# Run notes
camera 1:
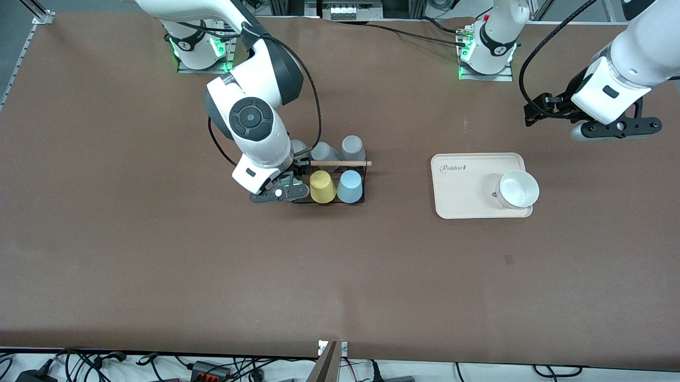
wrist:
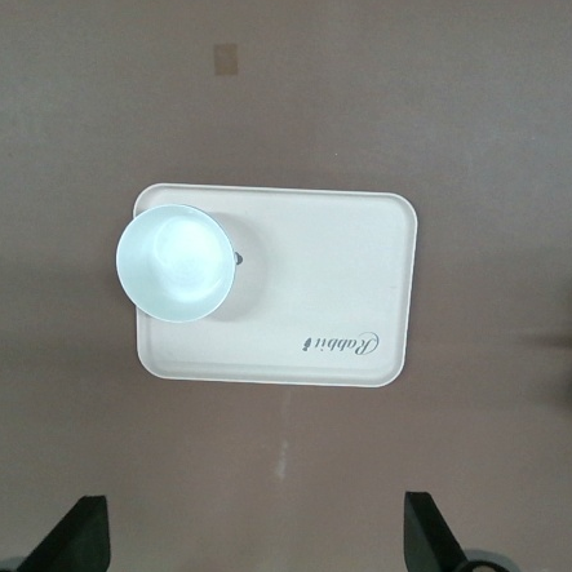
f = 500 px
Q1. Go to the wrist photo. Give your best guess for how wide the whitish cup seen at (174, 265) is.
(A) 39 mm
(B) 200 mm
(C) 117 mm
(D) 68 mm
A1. (C)

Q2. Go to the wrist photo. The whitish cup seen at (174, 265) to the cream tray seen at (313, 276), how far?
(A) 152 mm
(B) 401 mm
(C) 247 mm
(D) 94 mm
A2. (A)

